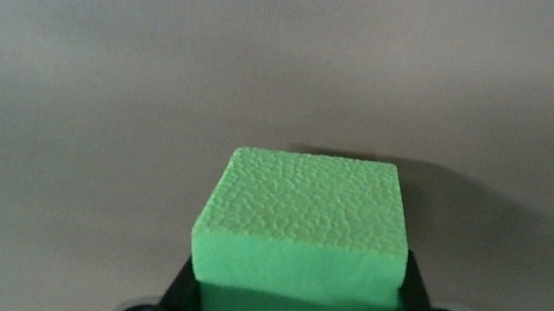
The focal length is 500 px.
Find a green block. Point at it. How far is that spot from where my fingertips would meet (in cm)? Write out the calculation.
Where the fingertips would meet: at (303, 289), depth ≈ 16.4 cm
Green block: at (300, 243), depth ≈ 13.5 cm
Forward = object depth − fingertip depth = 13.5 − 16.4 = -2.9 cm
Right of the fingertips ≈ 0.1 cm
Down from the fingertips ≈ -2.4 cm
Straight-line distance = √(forward² + right² + down²) = √((-2.9)² + 0.1² + (-2.4)²) = 3.8 cm
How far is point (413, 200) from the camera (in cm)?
20.2
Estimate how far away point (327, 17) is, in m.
0.19
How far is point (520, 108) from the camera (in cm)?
18.5
